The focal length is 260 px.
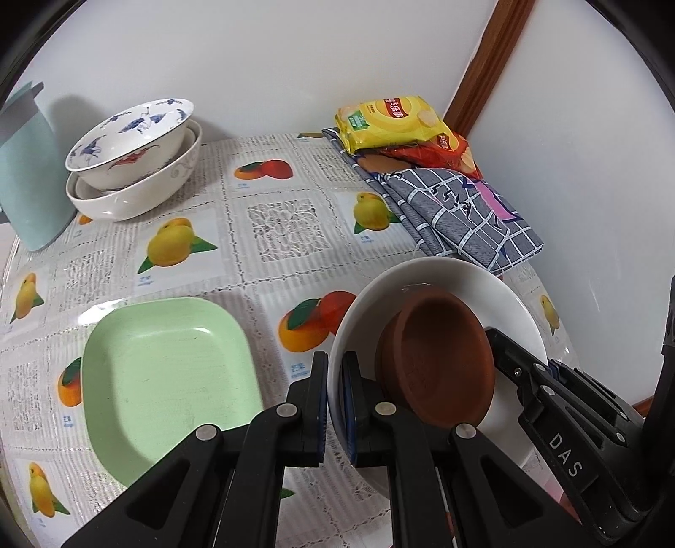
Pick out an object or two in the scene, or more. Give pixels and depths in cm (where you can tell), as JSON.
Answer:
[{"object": "white bowl", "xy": [443, 278], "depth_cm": 13.6}, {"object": "brown clay dish", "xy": [443, 358], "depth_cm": 12.5}, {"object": "folded grey checked cloth", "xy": [455, 215]}, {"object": "teal jug", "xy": [29, 177]}, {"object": "pale green square plate", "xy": [168, 379], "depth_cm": 16.5}]

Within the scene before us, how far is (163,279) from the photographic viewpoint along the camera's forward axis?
0.212 metres

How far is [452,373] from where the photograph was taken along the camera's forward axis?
0.122 meters

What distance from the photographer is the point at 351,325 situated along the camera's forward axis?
105 millimetres

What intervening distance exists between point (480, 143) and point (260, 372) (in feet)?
2.246

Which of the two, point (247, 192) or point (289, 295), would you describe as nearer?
point (289, 295)

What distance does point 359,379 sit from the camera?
93mm

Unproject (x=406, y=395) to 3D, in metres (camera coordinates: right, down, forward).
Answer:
(0.028, 0.039, 0.091)

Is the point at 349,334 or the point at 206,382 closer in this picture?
the point at 349,334

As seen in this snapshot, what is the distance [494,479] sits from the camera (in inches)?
1.87

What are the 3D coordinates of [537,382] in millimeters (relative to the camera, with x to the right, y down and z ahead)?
(98, 43, 90)

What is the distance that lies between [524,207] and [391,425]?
0.616 metres

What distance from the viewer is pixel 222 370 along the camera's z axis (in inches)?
7.15

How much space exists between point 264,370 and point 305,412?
5.26 inches

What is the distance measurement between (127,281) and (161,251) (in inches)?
1.92

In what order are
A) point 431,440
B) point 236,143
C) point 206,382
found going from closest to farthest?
point 431,440 < point 206,382 < point 236,143

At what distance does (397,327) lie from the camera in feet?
0.337

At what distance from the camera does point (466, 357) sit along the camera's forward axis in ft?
0.411
